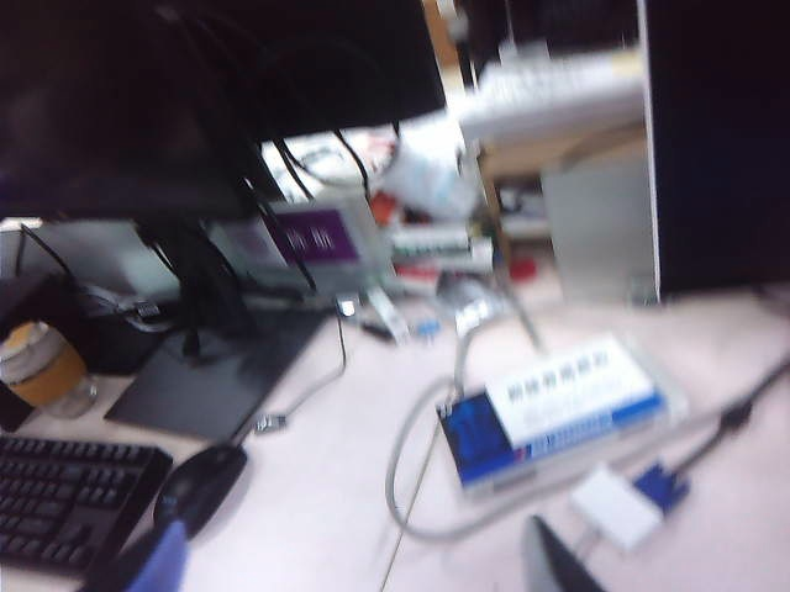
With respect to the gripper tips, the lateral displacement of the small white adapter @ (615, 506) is 167 mm right.
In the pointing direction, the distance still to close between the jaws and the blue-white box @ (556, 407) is 331 mm.
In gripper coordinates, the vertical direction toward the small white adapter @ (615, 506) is down.
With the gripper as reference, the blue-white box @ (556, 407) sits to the right.
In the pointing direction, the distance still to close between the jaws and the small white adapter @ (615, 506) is 237 mm.
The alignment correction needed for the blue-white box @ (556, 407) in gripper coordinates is 142 mm right and 253 mm down.
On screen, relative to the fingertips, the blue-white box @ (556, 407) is higher.
